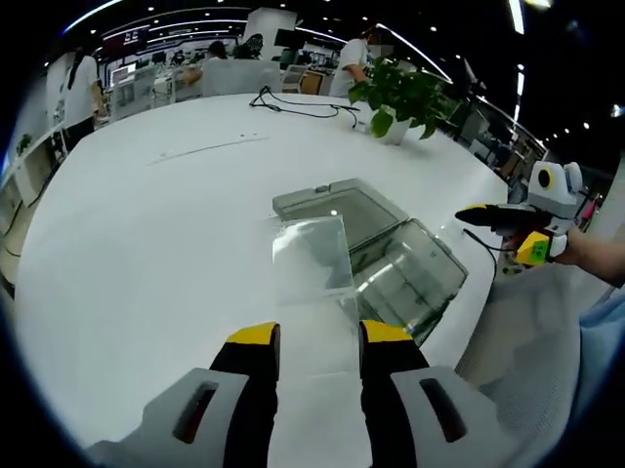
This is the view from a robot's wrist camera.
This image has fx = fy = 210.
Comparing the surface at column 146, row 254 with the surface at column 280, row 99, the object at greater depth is the surface at column 280, row 99.
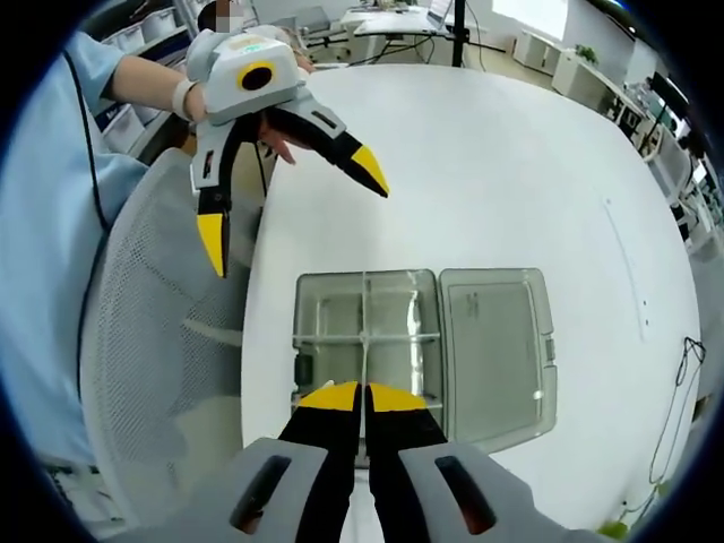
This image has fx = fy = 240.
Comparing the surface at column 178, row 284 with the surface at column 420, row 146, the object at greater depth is the surface at column 420, row 146.
